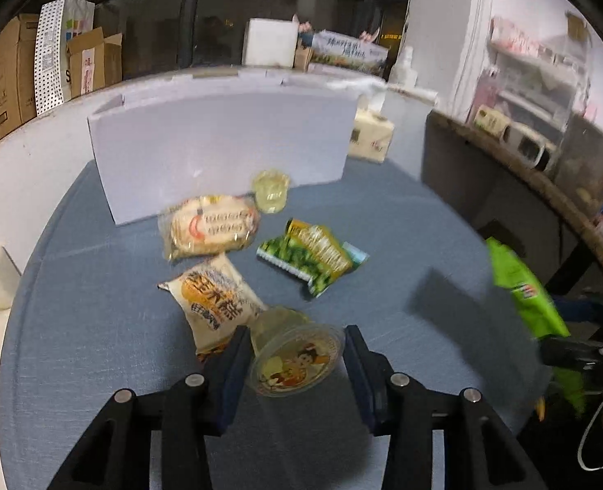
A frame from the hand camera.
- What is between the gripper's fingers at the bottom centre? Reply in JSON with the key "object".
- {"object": "small clear plastic cup with a printed lid"}
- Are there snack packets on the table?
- Yes, there are.
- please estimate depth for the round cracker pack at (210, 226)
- Approx. 199 mm.
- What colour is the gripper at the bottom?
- The gripper is black.
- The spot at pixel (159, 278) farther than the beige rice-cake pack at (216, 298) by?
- Approx. 26 mm.
